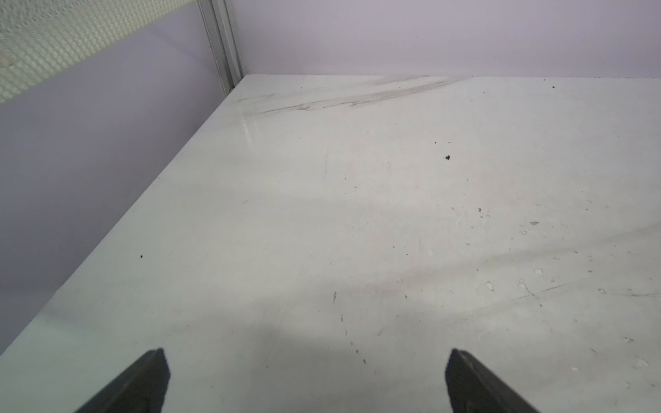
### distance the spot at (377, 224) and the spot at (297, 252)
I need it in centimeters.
6.4

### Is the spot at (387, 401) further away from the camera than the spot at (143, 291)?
no

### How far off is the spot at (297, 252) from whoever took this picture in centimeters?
20.8

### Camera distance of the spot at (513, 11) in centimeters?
34.7

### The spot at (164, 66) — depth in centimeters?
32.8

